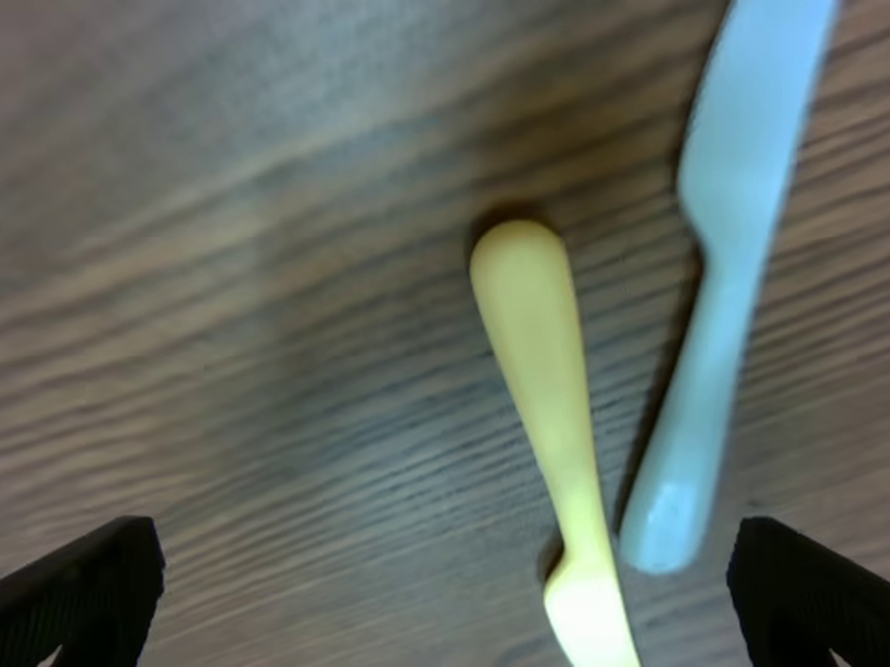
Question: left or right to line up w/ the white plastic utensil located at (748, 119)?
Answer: right

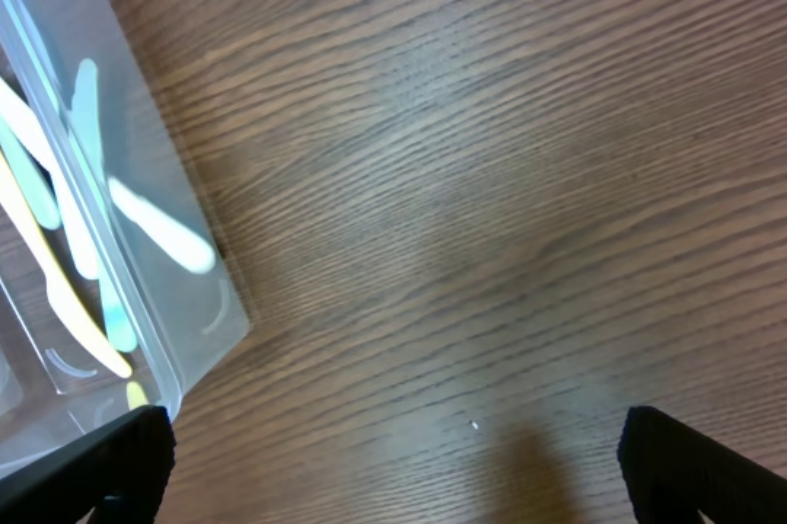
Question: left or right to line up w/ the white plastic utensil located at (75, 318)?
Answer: left

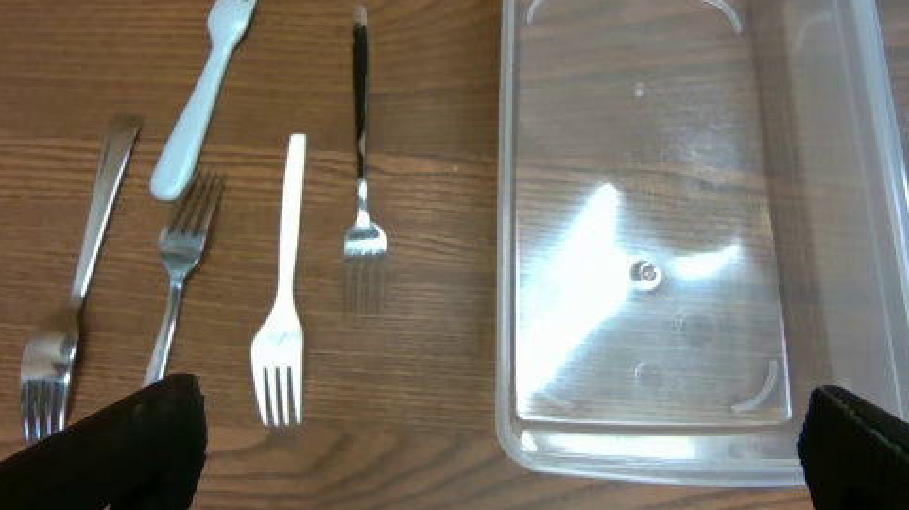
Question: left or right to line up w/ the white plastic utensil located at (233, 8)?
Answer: left

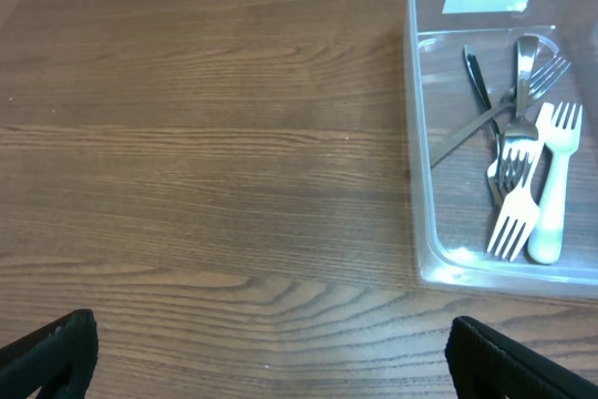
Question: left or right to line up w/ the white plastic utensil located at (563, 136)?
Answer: right

